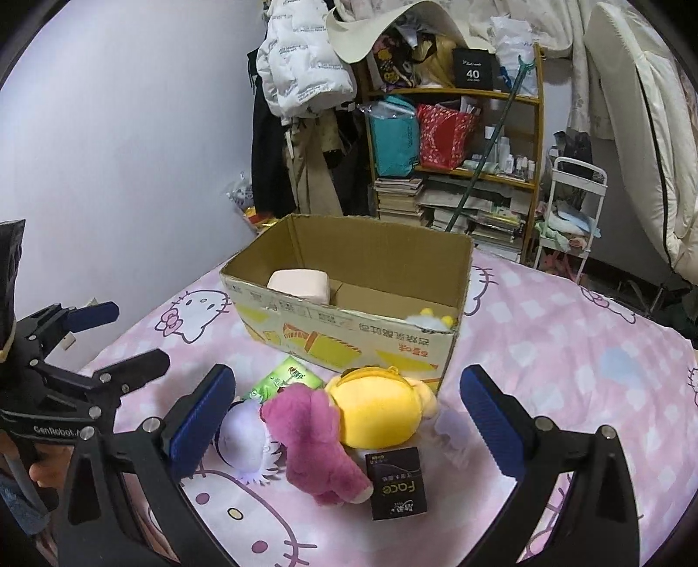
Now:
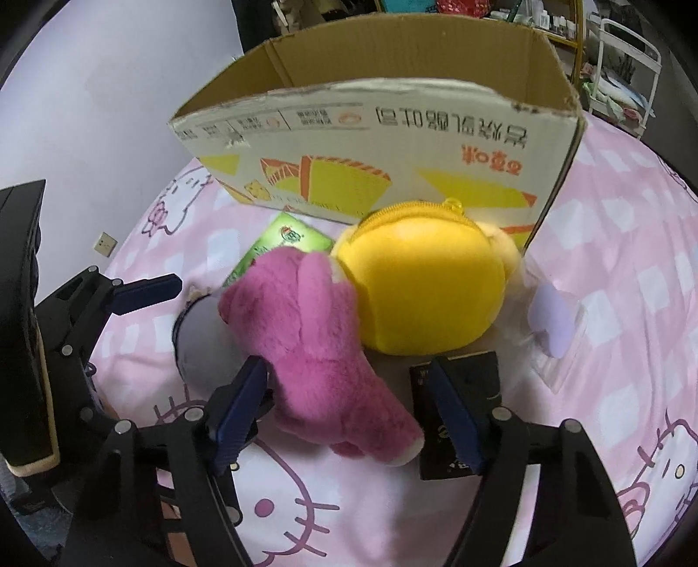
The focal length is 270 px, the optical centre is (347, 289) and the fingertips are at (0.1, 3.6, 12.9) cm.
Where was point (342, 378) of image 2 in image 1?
[330, 452]
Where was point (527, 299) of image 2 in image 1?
[435, 418]
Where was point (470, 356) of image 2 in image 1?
[401, 449]
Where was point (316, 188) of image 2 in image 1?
[316, 348]
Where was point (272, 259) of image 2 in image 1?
[294, 391]
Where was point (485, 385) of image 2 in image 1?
[409, 463]
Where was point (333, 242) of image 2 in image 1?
[324, 382]
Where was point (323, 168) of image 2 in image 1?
[324, 340]
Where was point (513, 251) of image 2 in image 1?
[428, 393]
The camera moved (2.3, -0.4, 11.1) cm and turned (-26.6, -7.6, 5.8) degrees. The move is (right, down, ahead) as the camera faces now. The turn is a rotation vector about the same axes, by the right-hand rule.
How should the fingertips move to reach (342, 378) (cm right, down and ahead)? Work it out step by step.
In image 1: (330, 452)
Lens distortion: too large to triangulate
Depth: about 10.1 cm
Right of the camera: about -0.2 cm
Down from the camera: about 3.5 cm
From the fingertips = (right, down, depth) - fingertips = (-0.2, 3.5, 10.1) - (0.1, 3.6, 12.9) = (-0.3, -0.1, -2.8) cm
Would closing now pinch that exact spot? maybe
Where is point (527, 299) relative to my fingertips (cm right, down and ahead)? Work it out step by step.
In image 1: (435, 418)
Lens distortion: too large to triangulate
Depth: about 11.3 cm
Right of the camera: about 9.0 cm
Down from the camera: about 0.5 cm
From the fingertips = (right, down, depth) - fingertips = (9.0, 0.5, 11.3) - (0.1, 3.6, 12.9) = (8.9, -3.1, -1.6) cm
Would closing now pinch that exact spot? no
